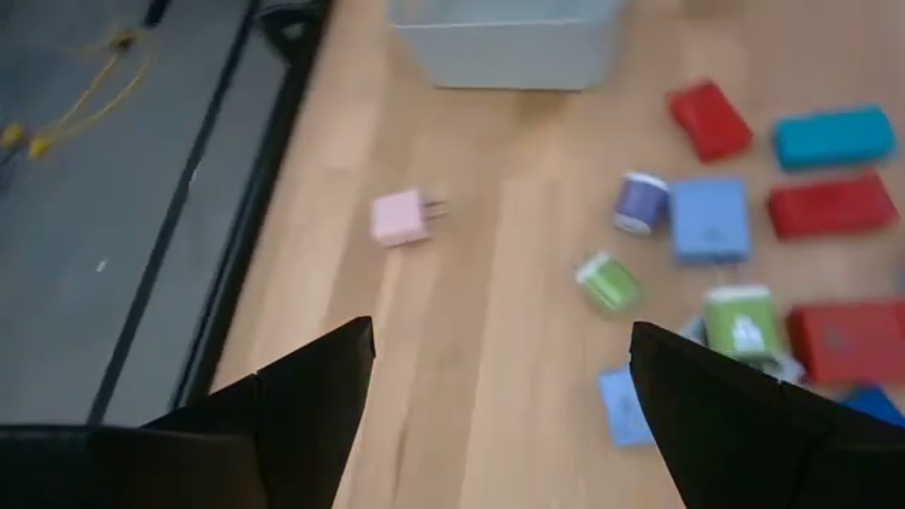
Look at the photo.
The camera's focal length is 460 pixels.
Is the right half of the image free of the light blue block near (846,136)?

no

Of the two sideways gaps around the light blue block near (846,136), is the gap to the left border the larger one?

yes

